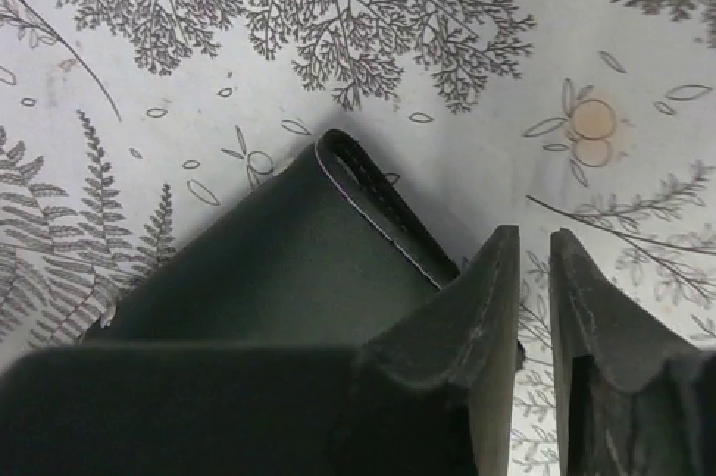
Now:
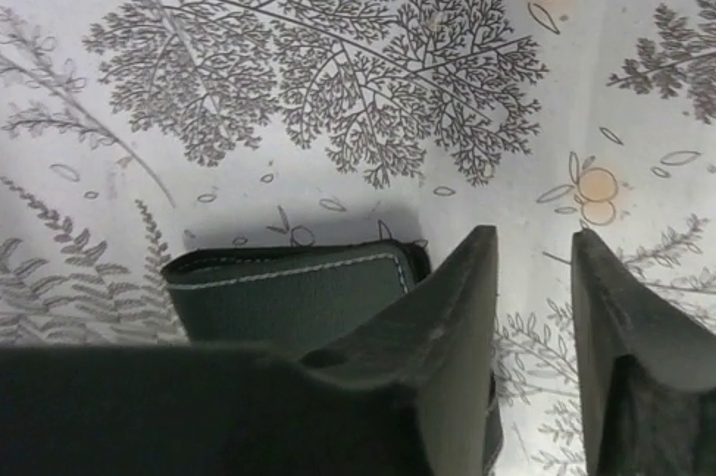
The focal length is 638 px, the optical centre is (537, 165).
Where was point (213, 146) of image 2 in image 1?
[167, 51]
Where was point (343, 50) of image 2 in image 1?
out of view
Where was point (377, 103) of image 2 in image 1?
[352, 10]
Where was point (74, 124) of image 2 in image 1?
[12, 17]
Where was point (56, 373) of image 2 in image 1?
on the gripper
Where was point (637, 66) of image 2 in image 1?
out of view
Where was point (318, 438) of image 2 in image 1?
on the gripper
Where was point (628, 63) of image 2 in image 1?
out of view
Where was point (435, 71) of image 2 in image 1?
out of view
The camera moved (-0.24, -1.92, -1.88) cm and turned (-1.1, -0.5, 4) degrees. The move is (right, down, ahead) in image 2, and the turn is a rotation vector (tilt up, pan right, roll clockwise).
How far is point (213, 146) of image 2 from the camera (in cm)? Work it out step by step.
Match in image 1: (167, 51)
Lens distortion: small
With the camera's turn undone = (167, 51) rotated by (1.1, 0.5, -4) degrees = (166, 65)
Shift in y = 65 - 146 = -81 px
Pixels from centre = 65 - 165 = -100 px
Depth = (focal length * move down - pixels from centre * move ahead) / shift = (638 * (-1.92) - (-100) * (-1.88)) / (-81) = (-1224.96 - 188) / (-81) = -1412.96 / (-81) = 17.4 cm
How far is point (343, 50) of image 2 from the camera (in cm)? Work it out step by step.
Match in image 1: out of view, so can't triangulate
Depth ~ 15.9 cm
